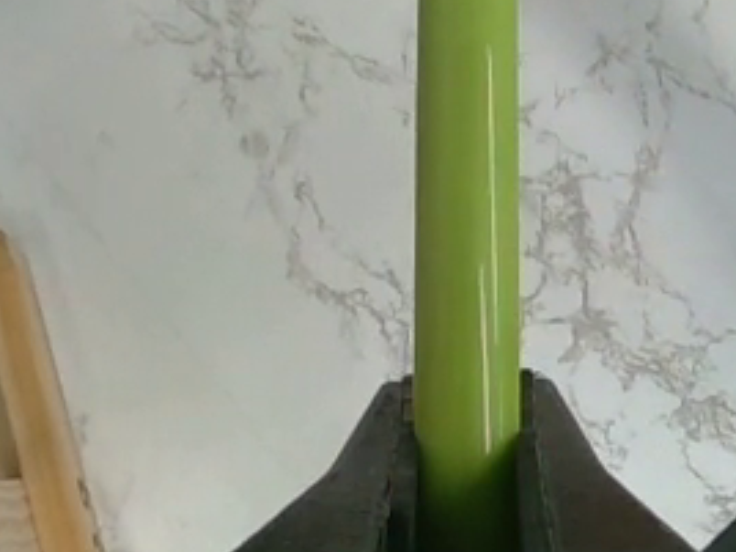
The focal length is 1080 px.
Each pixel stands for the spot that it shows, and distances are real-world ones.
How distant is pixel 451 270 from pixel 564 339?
1.318 ft

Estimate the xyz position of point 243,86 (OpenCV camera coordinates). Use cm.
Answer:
(-5.8, -8.9, 51.4)

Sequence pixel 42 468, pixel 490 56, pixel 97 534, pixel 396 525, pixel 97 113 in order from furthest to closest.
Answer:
1. pixel 97 113
2. pixel 97 534
3. pixel 42 468
4. pixel 490 56
5. pixel 396 525

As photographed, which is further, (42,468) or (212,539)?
(212,539)

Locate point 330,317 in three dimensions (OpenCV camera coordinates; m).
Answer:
(-0.016, 0.019, 0.499)

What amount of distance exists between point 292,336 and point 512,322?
38.1 cm

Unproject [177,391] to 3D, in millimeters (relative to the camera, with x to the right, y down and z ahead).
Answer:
(-83, 51, 485)

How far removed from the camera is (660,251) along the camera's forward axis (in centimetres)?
52.3

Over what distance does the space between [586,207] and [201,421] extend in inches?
8.19

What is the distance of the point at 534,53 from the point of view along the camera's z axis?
1.754ft

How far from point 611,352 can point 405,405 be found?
0.398m

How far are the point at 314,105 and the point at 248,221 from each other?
0.064 meters

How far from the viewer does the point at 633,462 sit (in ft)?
1.647

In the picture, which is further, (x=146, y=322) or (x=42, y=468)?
(x=146, y=322)

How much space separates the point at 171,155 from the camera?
1.653 ft

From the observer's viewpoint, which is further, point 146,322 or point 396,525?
point 146,322

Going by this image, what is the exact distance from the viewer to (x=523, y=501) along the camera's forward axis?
0.102m

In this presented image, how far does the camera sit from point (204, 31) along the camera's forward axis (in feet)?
1.695

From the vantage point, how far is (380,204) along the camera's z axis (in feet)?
1.676

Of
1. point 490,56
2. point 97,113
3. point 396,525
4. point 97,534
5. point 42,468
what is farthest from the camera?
point 97,113

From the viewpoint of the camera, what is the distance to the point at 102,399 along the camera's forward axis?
48.1 cm

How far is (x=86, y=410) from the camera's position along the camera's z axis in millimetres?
479

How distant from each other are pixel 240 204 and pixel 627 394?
0.203 m
